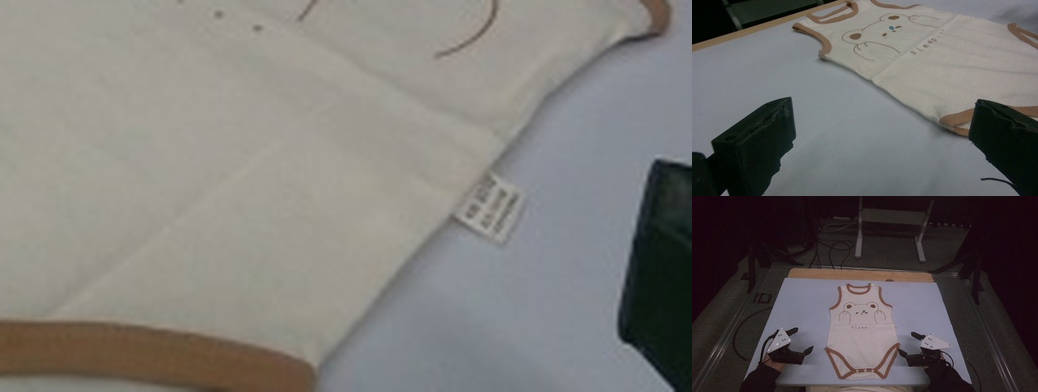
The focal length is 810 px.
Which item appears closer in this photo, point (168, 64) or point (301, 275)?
point (301, 275)

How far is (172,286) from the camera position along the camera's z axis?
172 millimetres

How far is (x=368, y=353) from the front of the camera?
0.170 meters

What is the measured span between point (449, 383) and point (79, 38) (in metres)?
0.139

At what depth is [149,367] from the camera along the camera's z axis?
0.158 metres

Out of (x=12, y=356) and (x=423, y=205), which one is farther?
(x=423, y=205)

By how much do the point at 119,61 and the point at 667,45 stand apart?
0.168 meters

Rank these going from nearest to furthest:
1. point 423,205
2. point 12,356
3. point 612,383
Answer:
point 12,356
point 612,383
point 423,205

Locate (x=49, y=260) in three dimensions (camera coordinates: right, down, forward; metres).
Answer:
(-0.065, 0.015, 0.171)

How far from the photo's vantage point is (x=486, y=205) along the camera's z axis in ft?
0.671

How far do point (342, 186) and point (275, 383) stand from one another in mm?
57

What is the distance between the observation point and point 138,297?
169 mm

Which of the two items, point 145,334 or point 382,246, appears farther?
point 382,246

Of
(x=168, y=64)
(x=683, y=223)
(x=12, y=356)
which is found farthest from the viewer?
(x=168, y=64)

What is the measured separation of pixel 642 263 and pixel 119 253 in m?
0.114

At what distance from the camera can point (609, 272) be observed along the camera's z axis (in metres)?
0.197

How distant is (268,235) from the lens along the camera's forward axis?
186 millimetres

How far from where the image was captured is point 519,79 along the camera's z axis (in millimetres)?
242

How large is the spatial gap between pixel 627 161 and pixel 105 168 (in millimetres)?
135

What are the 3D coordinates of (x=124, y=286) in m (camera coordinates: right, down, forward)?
(-0.048, 0.020, 0.170)

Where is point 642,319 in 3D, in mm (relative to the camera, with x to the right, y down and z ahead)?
(32, 13, 96)

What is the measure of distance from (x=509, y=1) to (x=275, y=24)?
0.079m

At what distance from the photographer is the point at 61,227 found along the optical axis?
0.177 metres
